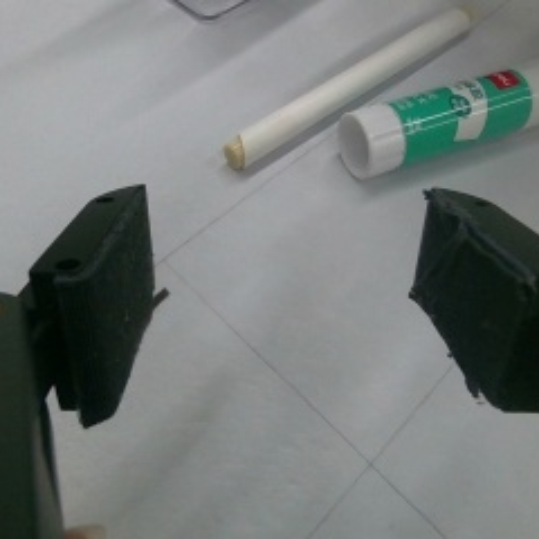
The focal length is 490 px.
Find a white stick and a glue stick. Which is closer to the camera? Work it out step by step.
White stick: at (317, 104), depth: about 19.7 cm
Glue stick: at (409, 129), depth: about 17.3 cm
Comparison: 17.3 < 19.7
Closer to the camera: glue stick
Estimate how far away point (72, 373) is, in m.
0.082
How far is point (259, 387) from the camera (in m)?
0.147
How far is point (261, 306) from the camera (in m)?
0.161
